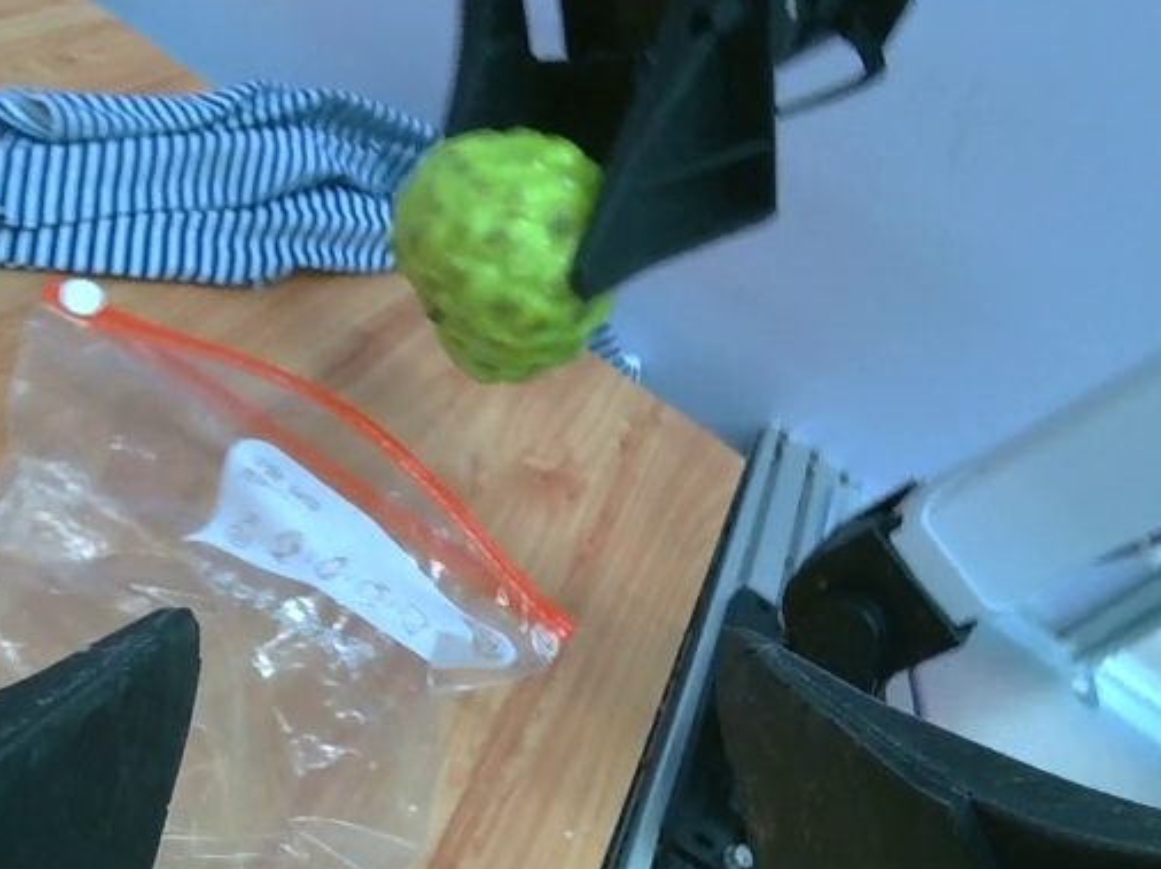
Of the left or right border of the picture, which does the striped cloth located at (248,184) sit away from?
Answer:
Right
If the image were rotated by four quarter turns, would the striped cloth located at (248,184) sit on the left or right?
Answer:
Left
